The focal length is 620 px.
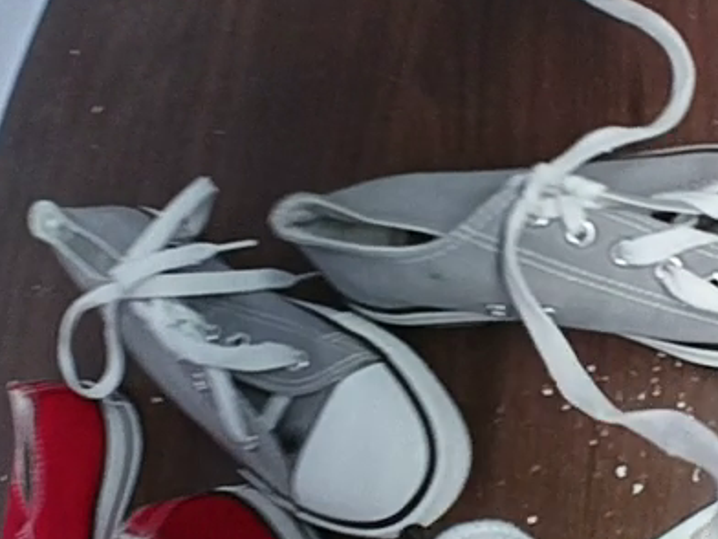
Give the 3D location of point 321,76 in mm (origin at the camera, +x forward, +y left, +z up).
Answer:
(334, 22, 108)

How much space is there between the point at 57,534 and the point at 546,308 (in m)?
0.278

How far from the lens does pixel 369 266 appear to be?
0.227 metres

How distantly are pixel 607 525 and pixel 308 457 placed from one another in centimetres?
12.3

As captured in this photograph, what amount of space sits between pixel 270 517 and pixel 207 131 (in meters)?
0.227

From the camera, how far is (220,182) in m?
0.349

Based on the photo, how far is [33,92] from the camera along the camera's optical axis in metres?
0.483

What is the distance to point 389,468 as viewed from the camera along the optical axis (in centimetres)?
22.3

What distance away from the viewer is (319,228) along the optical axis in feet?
0.766

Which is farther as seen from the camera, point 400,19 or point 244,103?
point 244,103

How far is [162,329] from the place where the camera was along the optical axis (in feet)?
0.843

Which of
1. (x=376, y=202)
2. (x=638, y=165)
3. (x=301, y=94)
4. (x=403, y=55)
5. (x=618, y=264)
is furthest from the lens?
(x=301, y=94)

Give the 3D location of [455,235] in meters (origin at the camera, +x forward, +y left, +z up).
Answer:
(0.209, -0.033, 0.012)

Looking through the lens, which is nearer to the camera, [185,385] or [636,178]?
[636,178]

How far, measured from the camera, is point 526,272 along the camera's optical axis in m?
0.200

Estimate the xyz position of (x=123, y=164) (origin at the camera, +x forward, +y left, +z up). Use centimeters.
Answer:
(39.5, 16.1, 6.9)

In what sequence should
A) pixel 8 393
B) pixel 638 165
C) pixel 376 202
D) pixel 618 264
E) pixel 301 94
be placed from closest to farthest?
pixel 618 264 < pixel 638 165 < pixel 376 202 < pixel 301 94 < pixel 8 393

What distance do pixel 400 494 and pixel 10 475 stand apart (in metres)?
0.329

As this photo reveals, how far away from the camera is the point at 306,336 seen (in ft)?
0.825

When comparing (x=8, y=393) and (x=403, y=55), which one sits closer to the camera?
(x=403, y=55)

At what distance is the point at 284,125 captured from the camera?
33.7 centimetres

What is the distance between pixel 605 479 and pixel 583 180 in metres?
0.121

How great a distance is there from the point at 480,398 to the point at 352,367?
0.192 feet
